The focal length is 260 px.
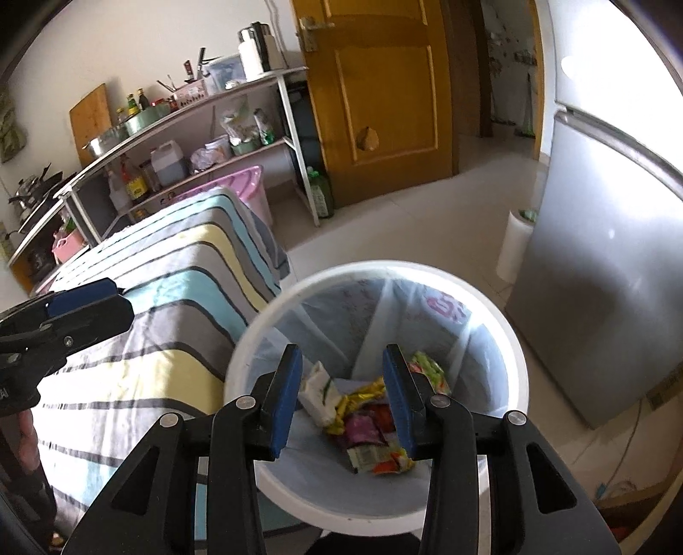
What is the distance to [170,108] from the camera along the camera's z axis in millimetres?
730

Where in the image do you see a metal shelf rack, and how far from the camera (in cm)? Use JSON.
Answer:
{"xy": [204, 104], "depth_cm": 74.0}

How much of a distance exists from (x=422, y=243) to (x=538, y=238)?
56.5 cm

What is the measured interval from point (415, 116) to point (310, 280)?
125.3 cm

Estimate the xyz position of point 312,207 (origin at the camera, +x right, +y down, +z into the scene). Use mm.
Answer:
(-121, -358, 1144)

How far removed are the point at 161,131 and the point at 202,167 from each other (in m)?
0.344

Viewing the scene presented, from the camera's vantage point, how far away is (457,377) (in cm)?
26.0

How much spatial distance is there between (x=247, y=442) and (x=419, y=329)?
0.247 meters

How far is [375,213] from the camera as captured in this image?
121.2cm

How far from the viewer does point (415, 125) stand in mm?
1116

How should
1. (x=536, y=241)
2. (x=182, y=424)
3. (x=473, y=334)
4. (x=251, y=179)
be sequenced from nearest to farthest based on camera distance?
(x=182, y=424) → (x=473, y=334) → (x=536, y=241) → (x=251, y=179)

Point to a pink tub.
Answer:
(239,188)

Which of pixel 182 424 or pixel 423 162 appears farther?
pixel 423 162

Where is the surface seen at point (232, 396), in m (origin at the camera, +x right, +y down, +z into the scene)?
(-0.085, 0.086, 0.183)

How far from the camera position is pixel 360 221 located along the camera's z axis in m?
1.187

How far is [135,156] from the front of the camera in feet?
2.992

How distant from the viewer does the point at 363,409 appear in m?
0.287

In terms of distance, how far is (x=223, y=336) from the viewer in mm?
248

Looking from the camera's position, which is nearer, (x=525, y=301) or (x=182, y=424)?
(x=182, y=424)
